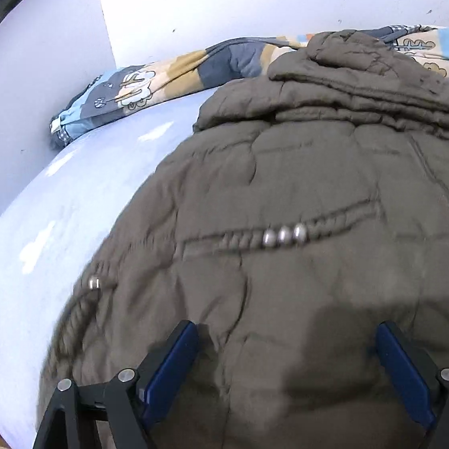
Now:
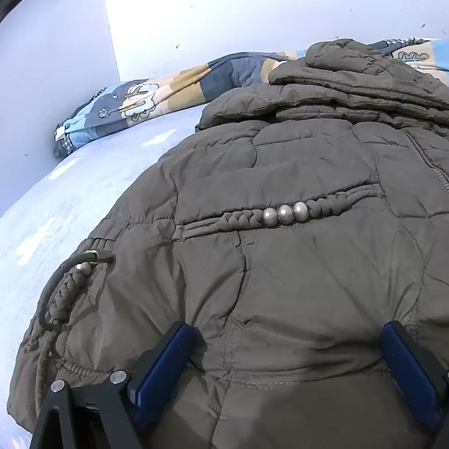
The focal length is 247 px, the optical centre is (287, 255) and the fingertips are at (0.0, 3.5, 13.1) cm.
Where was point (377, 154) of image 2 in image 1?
[378, 167]
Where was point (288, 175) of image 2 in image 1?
[287, 193]
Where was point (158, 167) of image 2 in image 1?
[156, 180]
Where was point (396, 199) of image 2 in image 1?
[395, 218]
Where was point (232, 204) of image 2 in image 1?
[232, 224]
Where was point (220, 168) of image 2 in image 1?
[219, 181]
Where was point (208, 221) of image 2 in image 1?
[209, 241]
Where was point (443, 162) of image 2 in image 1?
[445, 176]
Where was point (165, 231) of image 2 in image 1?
[166, 253]
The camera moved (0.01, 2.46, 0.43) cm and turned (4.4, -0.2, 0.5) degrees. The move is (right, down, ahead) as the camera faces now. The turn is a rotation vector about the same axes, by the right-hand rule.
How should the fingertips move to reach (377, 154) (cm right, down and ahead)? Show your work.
Match in image 1: (378, 167)
Lens distortion: too large to triangulate
Depth ~ 17.6 cm
Right of the camera ~ 7.2 cm
Down from the camera ~ -8.1 cm
Offset = (right, down, depth) - fingertips = (7.2, -8.1, 17.6) - (0.0, 3.5, 13.1) = (7.2, -11.6, 4.5) cm
Between the fingers? no
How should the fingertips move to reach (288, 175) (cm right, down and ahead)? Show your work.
Match in image 1: (287, 193)
Lens distortion: small
Without the rotation = (287, 193) rotated by (-4.4, 0.2, -0.5) degrees = (287, 213)
Parallax in y = 213 - 175 = 38 px
Pixels from centre = 213 - 255 = -42 px
Depth = (focal length * move down - pixels from centre * move ahead) / parallax = (247 * 2.46 - (-42) * 0.43) / 38 = (607.62 - (-18.06)) / 38 = 625.68 / 38 = 16.5 cm
Right of the camera ~ 0.0 cm
Down from the camera ~ -5.6 cm
Offset = (right, down, depth) - fingertips = (0.0, -5.6, 16.5) - (0.0, 3.5, 13.1) = (0.0, -9.1, 3.4) cm
Between the fingers? no
